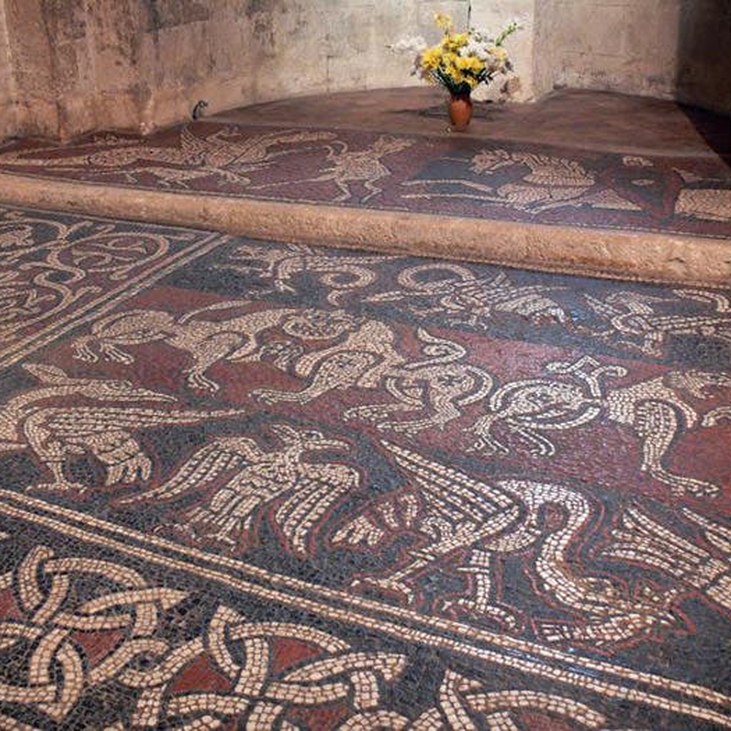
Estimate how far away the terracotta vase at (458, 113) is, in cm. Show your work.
Opposite edges: (460, 94), (460, 132)
Actual size ≈ 23.8 cm
Apparent size = 132 - 94 = 38 px
Focal length ≈ 990 px
Depth = focal length · actual size / apparent size = 990 · 23.8 / 38 = 620.1 cm
